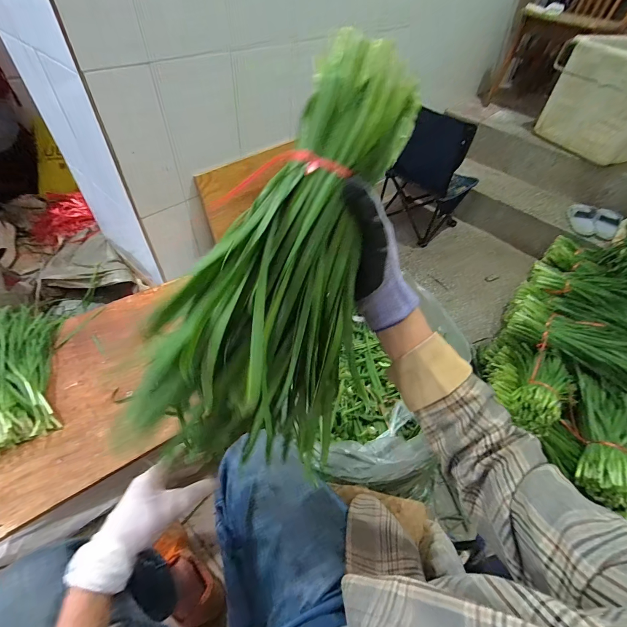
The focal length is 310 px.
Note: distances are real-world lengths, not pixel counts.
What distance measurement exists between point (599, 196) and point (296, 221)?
2058 mm

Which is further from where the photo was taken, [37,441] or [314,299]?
[37,441]

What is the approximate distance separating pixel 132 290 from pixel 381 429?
992 mm

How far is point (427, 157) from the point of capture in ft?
4.424

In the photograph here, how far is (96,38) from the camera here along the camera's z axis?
56.7 centimetres

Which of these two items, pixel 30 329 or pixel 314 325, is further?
pixel 30 329

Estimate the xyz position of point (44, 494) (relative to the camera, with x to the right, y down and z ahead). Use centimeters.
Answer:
(-45.6, 30.8, 52.9)

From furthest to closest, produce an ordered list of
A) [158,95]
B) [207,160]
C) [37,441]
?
[207,160] > [158,95] > [37,441]

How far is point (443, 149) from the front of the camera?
1278 millimetres

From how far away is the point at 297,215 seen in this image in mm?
267

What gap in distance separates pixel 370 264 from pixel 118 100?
65.6 centimetres

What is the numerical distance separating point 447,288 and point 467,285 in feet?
0.367

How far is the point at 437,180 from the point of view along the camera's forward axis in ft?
4.519

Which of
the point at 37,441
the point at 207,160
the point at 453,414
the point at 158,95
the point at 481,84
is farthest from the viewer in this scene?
the point at 481,84

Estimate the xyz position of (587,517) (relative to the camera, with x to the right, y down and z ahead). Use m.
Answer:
(0.192, 0.143, 0.218)

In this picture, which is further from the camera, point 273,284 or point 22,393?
point 22,393

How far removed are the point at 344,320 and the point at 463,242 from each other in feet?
4.675

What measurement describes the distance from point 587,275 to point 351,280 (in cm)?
134.8

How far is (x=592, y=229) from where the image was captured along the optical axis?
1329 mm

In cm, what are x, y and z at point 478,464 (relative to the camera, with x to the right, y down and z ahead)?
(15.6, 14.3, 29.5)

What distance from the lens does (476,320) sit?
4.041 ft

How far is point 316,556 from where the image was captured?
42.5cm

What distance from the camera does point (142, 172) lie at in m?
0.725
